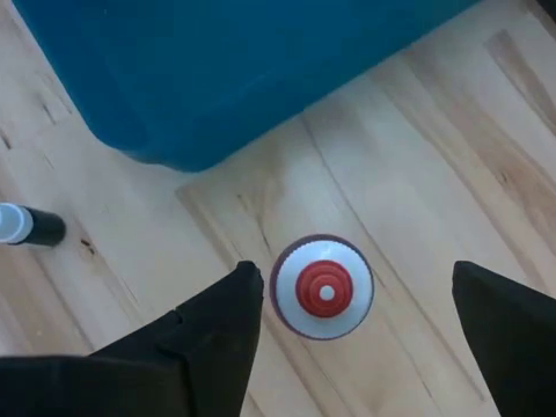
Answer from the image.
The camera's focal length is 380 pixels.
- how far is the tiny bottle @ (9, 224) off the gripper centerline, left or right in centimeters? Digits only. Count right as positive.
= -14.8
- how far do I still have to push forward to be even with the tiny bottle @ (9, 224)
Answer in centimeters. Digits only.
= 5.4
